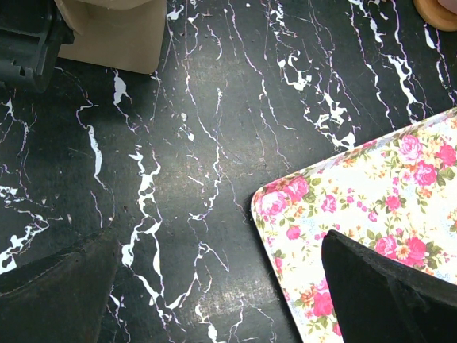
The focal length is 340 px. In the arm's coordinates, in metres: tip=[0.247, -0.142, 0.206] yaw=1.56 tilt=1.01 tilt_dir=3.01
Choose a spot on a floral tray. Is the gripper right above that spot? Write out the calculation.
Floral tray: at (412, 194)
Spot straight below the gripper: (184, 235)
Error right in the image ≈ 0.253 m
Error up in the image ≈ 0.047 m
Image right, in the arm's axes = (cos(yaw), sin(yaw)) = (cos(1.56), sin(1.56)) = (0.011, 1.000)
Image up, in the arm's axes = (-sin(yaw), cos(yaw)) = (-1.000, 0.011)
Move = error right · image right + error up · image up = 0.253 · (0.011, 1.000) + 0.047 · (-1.000, 0.011) = (-0.044, 0.254) m
Goal = tip + move = (0.247, -0.142) + (-0.044, 0.254) = (0.203, 0.112) m
Distance to move = √((-0.044)² + 0.254²) = 0.258 m
Lined up (within 0.02 m)? 0.258 ≥ 0.02, so no
